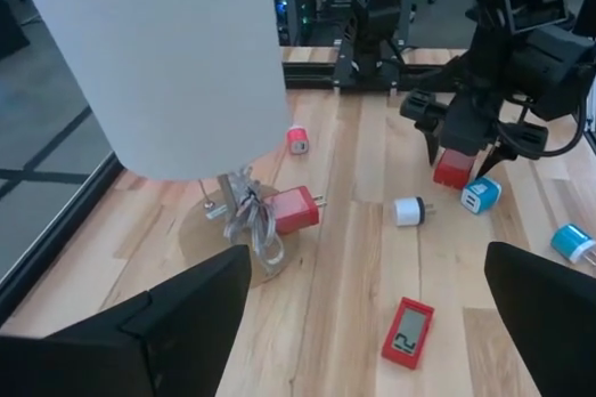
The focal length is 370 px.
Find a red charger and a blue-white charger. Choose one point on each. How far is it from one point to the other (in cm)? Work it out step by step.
Red charger: pixel (451, 167), depth ~ 51.5 cm
Blue-white charger: pixel (480, 194), depth ~ 47.1 cm
Difference across the image ~ 4.5 cm
Depth difference = 51.5 - 47.1 = 4.4 cm
Straight-line distance = sqrt(difference across the image**2 + depth difference**2) = sqrt(4.5**2 + 4.4**2) = 6.3 cm
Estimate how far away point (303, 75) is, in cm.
75.0
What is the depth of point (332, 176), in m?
0.552
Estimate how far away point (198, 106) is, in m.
0.262
